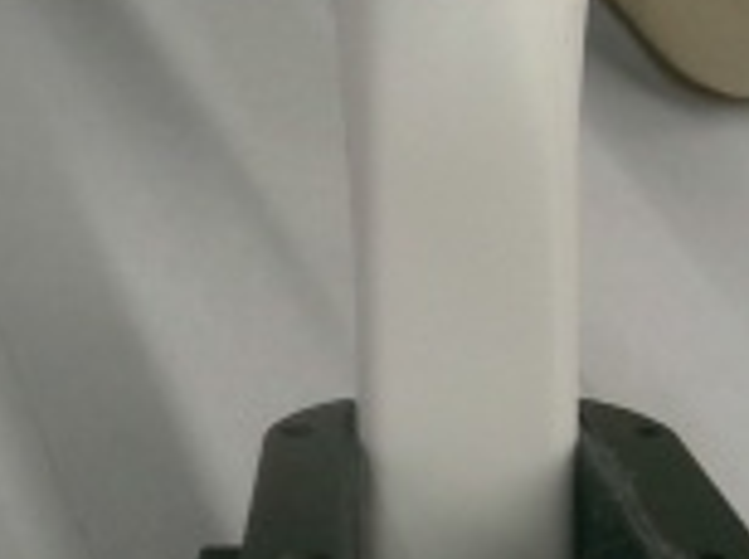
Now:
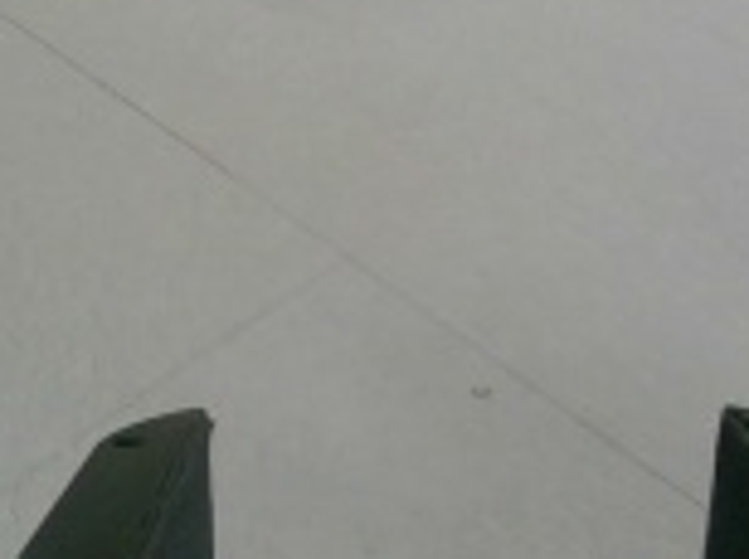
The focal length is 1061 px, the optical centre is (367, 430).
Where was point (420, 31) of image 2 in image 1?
out of view
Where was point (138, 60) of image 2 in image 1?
[626, 369]
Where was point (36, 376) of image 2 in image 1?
out of view
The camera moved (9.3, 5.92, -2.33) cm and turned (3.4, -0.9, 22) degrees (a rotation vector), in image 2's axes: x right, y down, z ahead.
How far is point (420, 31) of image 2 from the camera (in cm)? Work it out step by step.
Match in image 1: out of view, so can't triangulate
Depth by eye ~ 22.9 cm
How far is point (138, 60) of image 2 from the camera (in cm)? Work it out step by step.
Match in image 1: (626, 369)
Lens distortion: small
Without the rotation = (626, 369) rotated by (-3.4, 0.9, -22) degrees = (612, 335)
Shift in x = 612 - 138 = 474 px
Pixels from centre = 612 - 367 = 245 px
Depth = (focal length * move right - pixels from centre * move ahead) / shift = (1061 * 9.3 - 245 * (-2.33)) / 474 = (9867.3 - (-570.85)) / 474 = 10438.15 / 474 = 22.0 cm
